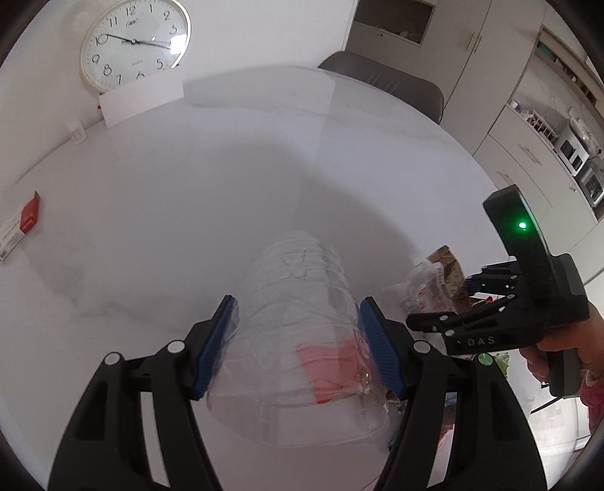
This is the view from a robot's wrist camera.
Relative to the camera, the surface at (109, 308) sits at a depth of 165 mm.
The camera is separated from the surface at (367, 273) by 234 mm.
When the surface at (301, 215) and the surface at (268, 57) are compared by camera distance, the farther is the surface at (268, 57).
